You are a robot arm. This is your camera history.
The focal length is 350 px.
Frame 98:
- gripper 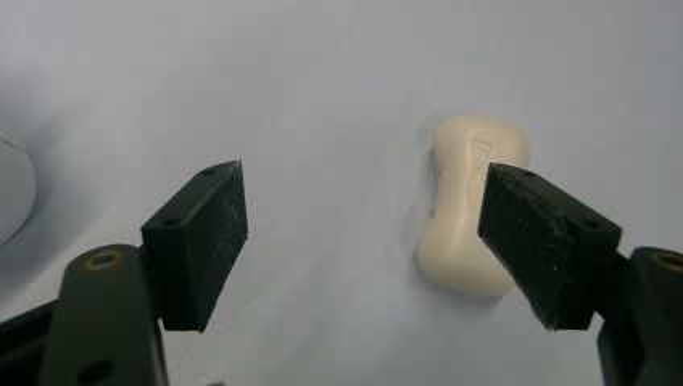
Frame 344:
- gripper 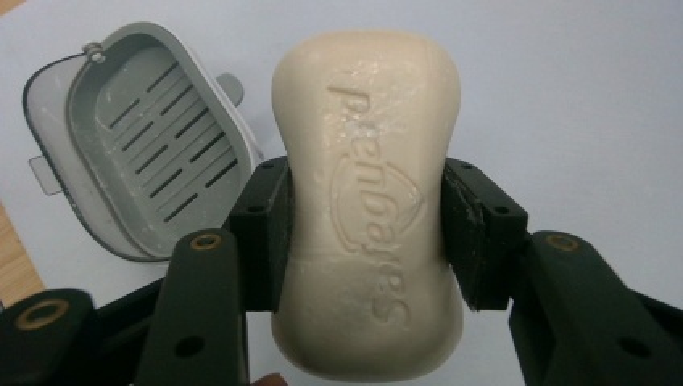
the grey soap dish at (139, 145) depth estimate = 7.5 inches
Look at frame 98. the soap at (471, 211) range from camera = 6.6 inches
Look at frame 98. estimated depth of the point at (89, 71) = 8.6 inches
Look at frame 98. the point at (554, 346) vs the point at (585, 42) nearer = The point at (554, 346)
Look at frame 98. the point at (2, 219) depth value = 6.4 inches
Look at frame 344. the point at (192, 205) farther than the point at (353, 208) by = 4.1 inches
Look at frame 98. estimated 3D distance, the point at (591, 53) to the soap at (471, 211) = 6.1 inches
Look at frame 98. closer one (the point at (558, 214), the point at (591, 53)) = The point at (558, 214)
